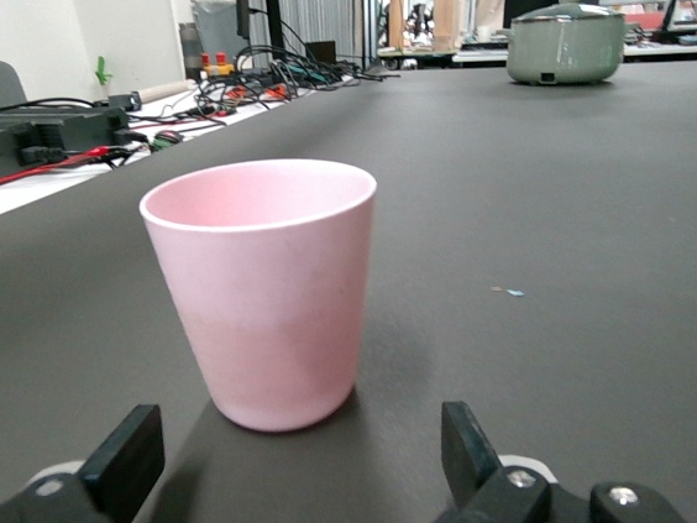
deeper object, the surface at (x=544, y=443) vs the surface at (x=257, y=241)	the surface at (x=544, y=443)
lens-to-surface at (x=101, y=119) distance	63.2 cm
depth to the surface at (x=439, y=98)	99.7 cm
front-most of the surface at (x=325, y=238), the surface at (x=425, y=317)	the surface at (x=325, y=238)
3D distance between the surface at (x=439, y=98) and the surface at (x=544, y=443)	93.4 cm
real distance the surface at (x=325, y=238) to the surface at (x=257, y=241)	1.9 cm
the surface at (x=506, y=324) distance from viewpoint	22.7 cm
